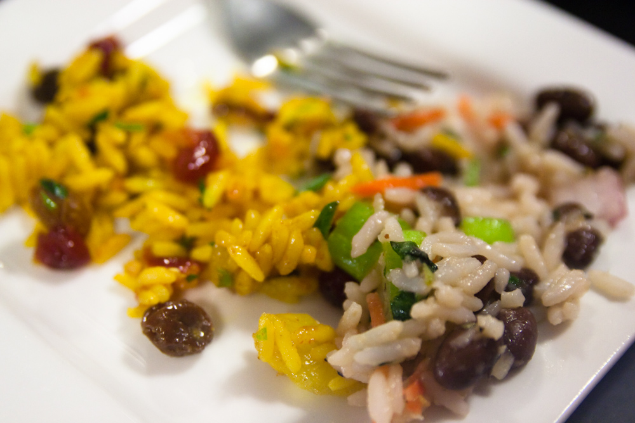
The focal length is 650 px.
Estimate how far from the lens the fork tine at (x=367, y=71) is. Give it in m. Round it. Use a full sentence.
The z-distance from the camera to the fork tine at (x=367, y=71) is 0.17m.

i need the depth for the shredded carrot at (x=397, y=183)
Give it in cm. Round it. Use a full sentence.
The estimated depth of the shredded carrot at (x=397, y=183) from the camera is 14cm.

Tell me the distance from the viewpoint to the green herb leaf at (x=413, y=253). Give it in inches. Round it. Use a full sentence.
The green herb leaf at (x=413, y=253) has a depth from the camera of 4in.

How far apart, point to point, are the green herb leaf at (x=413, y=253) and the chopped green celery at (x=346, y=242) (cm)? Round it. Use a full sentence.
The chopped green celery at (x=346, y=242) lies at a distance from the green herb leaf at (x=413, y=253) of about 2cm.

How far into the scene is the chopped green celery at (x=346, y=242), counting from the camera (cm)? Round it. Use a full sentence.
In camera coordinates, the chopped green celery at (x=346, y=242) has a depth of 13cm.

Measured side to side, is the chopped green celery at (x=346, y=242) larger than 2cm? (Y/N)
N

